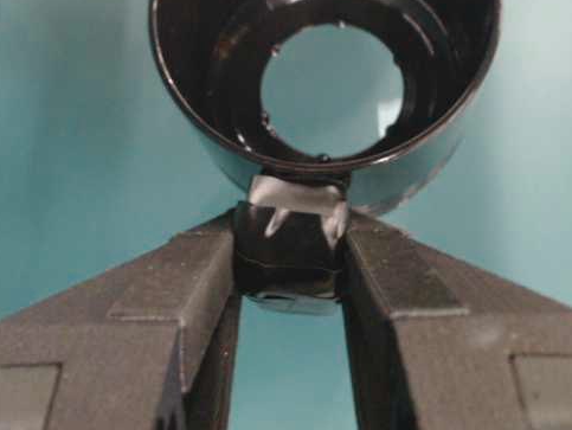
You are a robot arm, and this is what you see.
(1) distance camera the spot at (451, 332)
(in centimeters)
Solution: ~9.3 cm
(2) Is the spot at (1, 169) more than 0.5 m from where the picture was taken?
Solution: No
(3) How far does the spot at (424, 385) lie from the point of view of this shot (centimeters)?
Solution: ~8.4 cm
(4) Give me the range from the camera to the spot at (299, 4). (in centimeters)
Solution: ~18.6 cm
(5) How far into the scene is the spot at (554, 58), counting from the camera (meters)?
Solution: ~0.257 m
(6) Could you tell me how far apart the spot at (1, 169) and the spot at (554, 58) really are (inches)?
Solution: ~7.6 in
